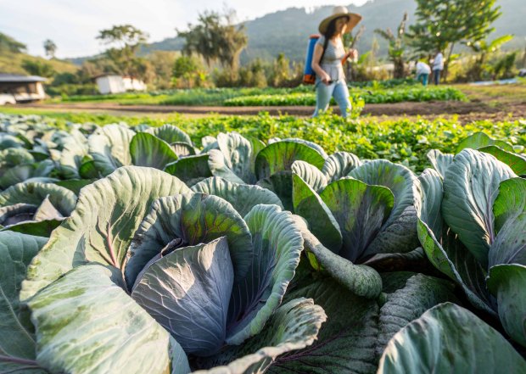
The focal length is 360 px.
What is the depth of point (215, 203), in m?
1.050
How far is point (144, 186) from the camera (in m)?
1.097
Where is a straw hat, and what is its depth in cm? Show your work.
Position in the image: (338, 14)
Endpoints: (320, 23), (360, 15)
Size in pixels = √((360 − 320)² + (23 − 15)²) = 41 px
Actual size ≈ 40.0 cm
Distance = focal length × actual size ÷ size in pixels = 360 × 40.0 ÷ 41 = 351.2 cm
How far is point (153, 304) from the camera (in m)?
0.986
